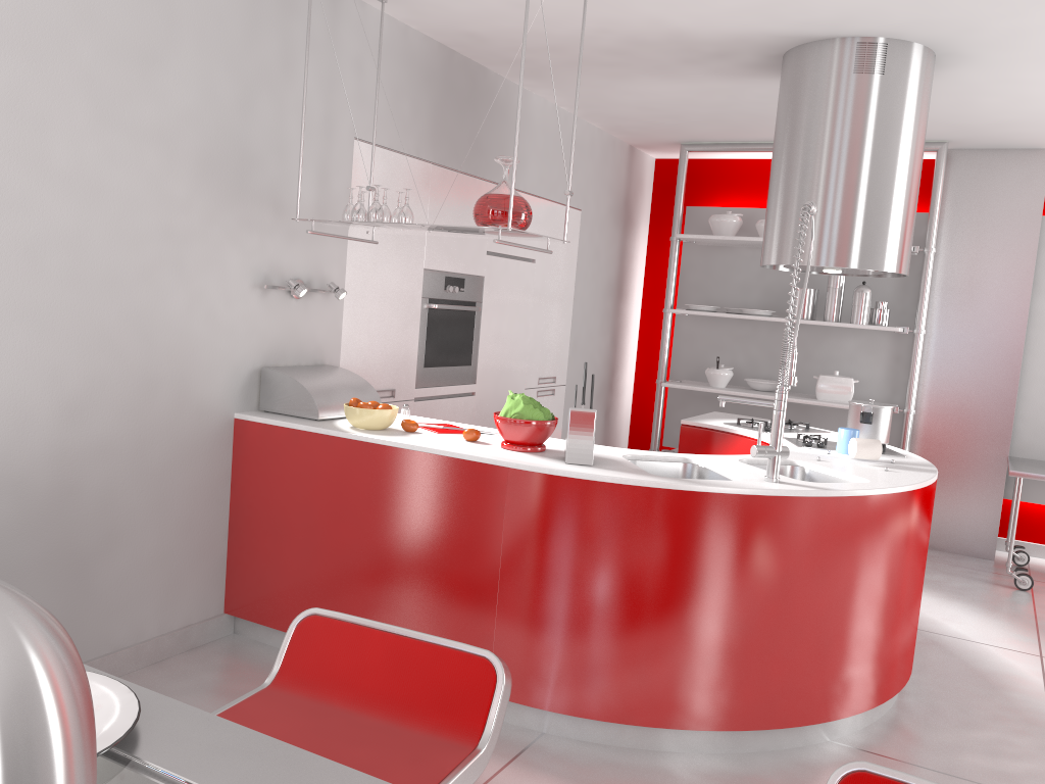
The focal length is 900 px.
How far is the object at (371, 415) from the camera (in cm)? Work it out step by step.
Endpoints: (344, 414), (397, 415)
True size ≈ 19.6 cm
Size in pixels = √((397 - 344)² + (415 - 414)²) = 53 px
Depth = focal length × true size / size in pixels = 900 × 19.6 / 53 = 332.8 cm
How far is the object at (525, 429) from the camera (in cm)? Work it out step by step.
Endpoints: (493, 417), (556, 424)
True size ≈ 22.3 cm
Size in pixels = √((556 - 493)² + (424 - 417)²) = 63 px
Depth = focal length × true size / size in pixels = 900 × 22.3 / 63 = 318.6 cm
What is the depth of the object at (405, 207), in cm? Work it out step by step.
Endpoints: (406, 189), (406, 224)
True size ≈ 12.9 cm
Size in pixels = 224 - 189 = 35 px
Depth = focal length × true size / size in pixels = 900 × 12.9 / 35 = 331.7 cm
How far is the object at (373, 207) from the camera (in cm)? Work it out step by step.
Endpoints: (374, 188), (374, 222)
True size ≈ 13.2 cm
Size in pixels = 222 - 188 = 34 px
Depth = focal length × true size / size in pixels = 900 × 13.2 / 34 = 349.4 cm
